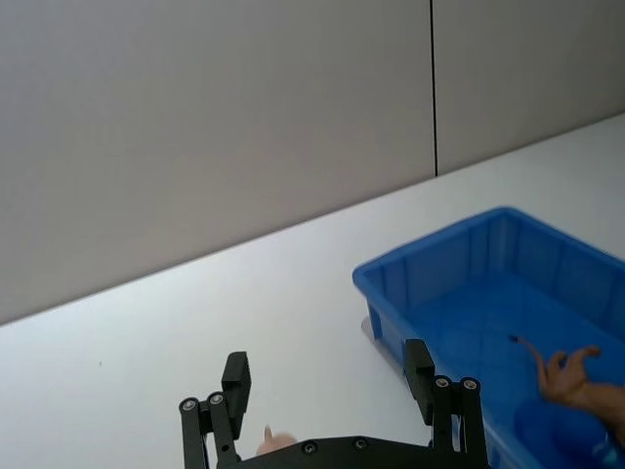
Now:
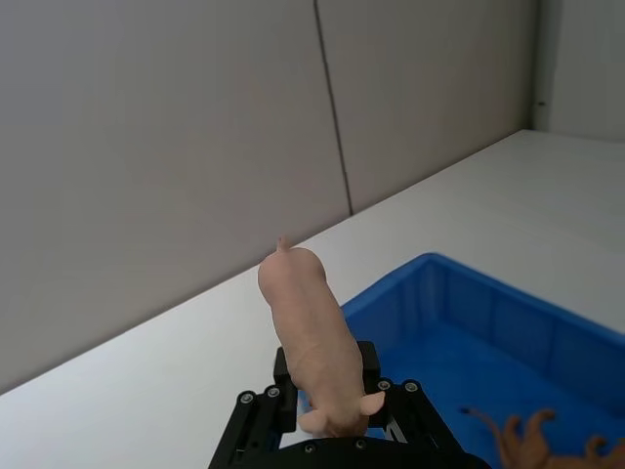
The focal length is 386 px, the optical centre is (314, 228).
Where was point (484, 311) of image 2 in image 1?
[550, 263]
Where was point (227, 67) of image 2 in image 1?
[339, 26]
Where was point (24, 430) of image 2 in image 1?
[155, 303]
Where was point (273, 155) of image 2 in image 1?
[370, 111]
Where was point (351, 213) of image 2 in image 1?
[435, 174]
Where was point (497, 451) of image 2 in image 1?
[538, 376]
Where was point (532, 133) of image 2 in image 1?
out of view
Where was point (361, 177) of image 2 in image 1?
[451, 141]
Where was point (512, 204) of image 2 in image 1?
[605, 181]
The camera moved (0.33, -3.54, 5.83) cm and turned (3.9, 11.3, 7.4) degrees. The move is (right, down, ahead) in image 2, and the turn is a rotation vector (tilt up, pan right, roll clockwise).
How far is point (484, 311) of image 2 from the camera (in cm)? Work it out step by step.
In image 1: (550, 263)
Lens distortion: small
Without the rotation = (550, 263) rotated by (-3.9, -11.3, -7.4) degrees = (461, 262)
Parallax in y = 262 - 311 = -49 px
Pixels from centre = 262 - 228 = 34 px
Depth = (focal length · move down - pixels from centre · move ahead) / parallax = (386 · (-3.54) - 34 · 5.83) / (-49) = (-1366.44 - 198.22) / (-49) = -1564.66 / (-49) = 31.9 cm
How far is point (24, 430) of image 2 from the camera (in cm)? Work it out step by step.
In image 1: (155, 303)
Lens distortion: small
Without the rotation = (155, 303) rotated by (-3.9, -11.3, -7.4) degrees = (68, 368)
Parallax in y = 368 - 430 = -62 px
Pixels from centre = 368 - 228 = 140 px
Depth = (focal length · move down - pixels from centre · move ahead) / parallax = (386 · (-3.54) - 140 · 5.83) / (-62) = (-1366.44 - 816.2) / (-62) = -2182.64 / (-62) = 35.2 cm
